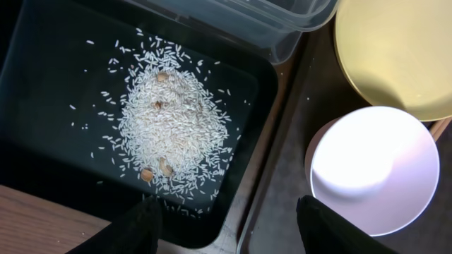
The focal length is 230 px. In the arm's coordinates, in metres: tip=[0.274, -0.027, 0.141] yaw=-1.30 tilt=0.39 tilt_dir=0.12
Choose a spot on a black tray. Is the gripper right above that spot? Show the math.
Black tray: pixel (49, 84)
Spot straight below the gripper: (218, 149)
Offset right in the image ≈ -0.172 m
Offset up in the image ≈ 0.067 m
Image right, in the arm's axes = (cos(yaw), sin(yaw)) = (cos(-1.30), sin(-1.30)) = (0.267, -0.964)
Image up, in the arm's axes = (-sin(yaw), cos(yaw)) = (0.964, 0.267)
Move = offset right × image right + offset up × image up = -0.172 × (0.267, -0.964) + 0.067 × (0.964, 0.267) = (0.019, 0.184) m
Target = tip + move = (0.274, -0.027) + (0.019, 0.184) = (0.293, 0.157) m
Length of the move = √(0.019² + 0.184²) = 0.185 m
Lined up (within 0.02 m)? 0.185 ≥ 0.02, so no
